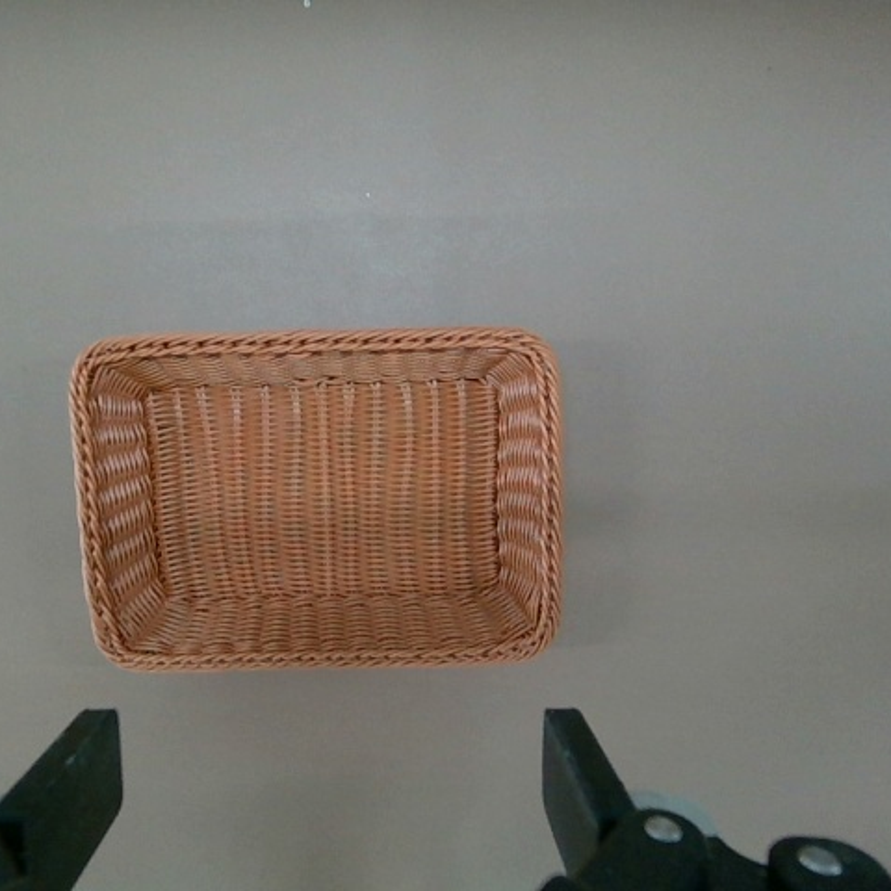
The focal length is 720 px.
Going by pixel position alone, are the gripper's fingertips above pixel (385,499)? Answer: No.
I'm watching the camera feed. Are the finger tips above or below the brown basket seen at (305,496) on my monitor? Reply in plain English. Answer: In the picture, the finger tips are below the brown basket seen at (305,496).
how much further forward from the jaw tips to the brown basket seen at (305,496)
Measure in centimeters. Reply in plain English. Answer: For the fingertips to be even with the brown basket seen at (305,496), the arm must advance 39.8cm.
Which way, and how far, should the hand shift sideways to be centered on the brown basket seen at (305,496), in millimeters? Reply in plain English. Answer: The sideways correction needed to align the end effector with the brown basket seen at (305,496) is 48mm to the left.
